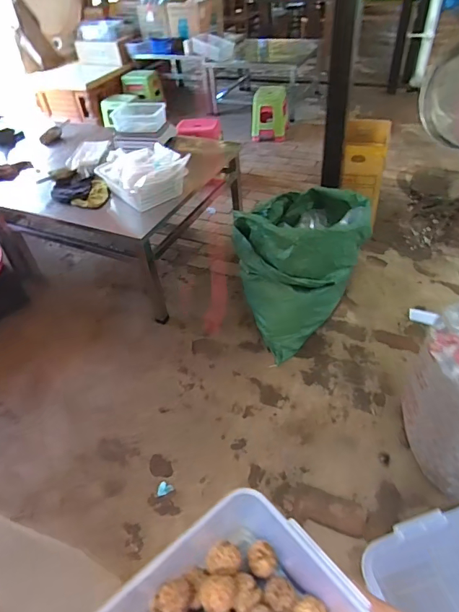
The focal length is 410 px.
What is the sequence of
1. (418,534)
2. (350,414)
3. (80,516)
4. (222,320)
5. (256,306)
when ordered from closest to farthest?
(418,534) < (80,516) < (350,414) < (256,306) < (222,320)

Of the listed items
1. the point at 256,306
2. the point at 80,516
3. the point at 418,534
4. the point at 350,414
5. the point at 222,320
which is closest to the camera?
the point at 418,534

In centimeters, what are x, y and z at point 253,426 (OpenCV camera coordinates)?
(9.6, 48.0, 162.3)

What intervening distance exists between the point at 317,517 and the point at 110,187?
1.63 meters

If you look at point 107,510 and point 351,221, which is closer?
point 107,510

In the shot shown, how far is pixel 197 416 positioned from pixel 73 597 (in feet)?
2.52

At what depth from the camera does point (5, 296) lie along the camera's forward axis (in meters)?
2.17

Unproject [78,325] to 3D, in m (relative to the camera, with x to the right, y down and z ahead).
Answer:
(-0.776, 0.097, 2.076)

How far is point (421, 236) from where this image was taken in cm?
236.7

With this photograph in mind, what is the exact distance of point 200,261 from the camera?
7.776ft

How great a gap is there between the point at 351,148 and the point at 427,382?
1.37 meters

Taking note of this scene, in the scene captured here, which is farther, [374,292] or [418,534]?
[374,292]

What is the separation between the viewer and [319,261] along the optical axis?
1579 mm

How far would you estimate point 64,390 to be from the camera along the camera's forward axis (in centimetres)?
178.4

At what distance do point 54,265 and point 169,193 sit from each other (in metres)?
1.07

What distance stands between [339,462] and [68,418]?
1096 mm

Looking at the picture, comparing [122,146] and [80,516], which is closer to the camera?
[80,516]

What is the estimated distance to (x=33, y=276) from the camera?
7.628 feet

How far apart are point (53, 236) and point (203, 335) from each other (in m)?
1.25

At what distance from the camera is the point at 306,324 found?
180.0 cm

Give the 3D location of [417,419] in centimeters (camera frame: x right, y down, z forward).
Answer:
(60.8, 36.7, 132.1)

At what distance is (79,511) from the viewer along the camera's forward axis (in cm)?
145.0

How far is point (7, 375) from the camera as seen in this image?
1.86 meters
